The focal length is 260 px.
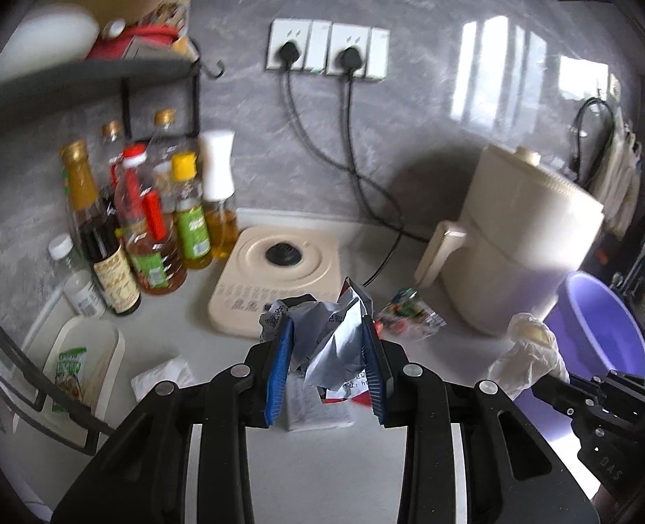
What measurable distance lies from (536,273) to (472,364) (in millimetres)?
151

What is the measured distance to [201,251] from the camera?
37.4 centimetres

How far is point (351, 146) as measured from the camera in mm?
381

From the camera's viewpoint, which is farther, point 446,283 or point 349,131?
point 446,283

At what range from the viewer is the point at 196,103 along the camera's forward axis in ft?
1.016

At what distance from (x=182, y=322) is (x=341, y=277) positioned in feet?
0.831

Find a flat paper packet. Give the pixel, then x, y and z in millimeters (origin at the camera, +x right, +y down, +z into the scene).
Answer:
(321,409), at (-1, 144, 222)

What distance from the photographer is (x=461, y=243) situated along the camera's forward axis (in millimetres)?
324

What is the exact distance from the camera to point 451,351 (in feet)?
1.012

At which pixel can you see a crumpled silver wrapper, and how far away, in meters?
[329, 342], 0.109 meters

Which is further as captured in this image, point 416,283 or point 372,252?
point 372,252

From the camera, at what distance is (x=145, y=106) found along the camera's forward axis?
0.308 m

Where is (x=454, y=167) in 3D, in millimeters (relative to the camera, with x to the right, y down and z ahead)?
(238, -170, 396)

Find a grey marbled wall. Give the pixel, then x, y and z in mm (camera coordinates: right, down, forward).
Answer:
[429, 117], at (175, -237, 345)

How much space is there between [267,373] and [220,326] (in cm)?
23.5

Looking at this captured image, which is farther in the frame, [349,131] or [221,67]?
[349,131]

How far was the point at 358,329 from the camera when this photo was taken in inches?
4.61

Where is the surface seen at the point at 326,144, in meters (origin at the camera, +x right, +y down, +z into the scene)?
(0.007, -0.189, 0.383)

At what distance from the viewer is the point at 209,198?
358 mm

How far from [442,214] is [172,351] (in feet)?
1.658
